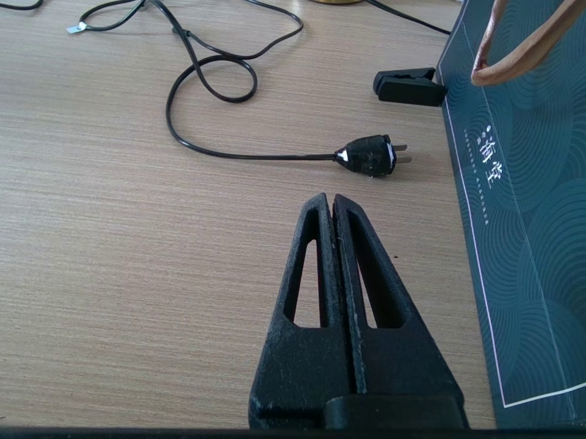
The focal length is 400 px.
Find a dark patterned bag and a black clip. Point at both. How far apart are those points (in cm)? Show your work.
Dark patterned bag: pixel (577, 214), depth ≈ 15.5 cm
Black clip: pixel (409, 86), depth ≈ 27.4 cm
Gap across the image ≈ 9.7 cm
Depth gap = 27.4 - 15.5 = 11.9 cm
Straight-line distance = √(gap across the image² + depth gap²) = √(9.7² + 11.9²) = 15.4 cm
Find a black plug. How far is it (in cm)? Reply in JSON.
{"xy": [369, 155], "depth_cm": 24.2}
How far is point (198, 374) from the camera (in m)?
0.192
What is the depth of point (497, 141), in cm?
21.3
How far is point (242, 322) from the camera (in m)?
0.206
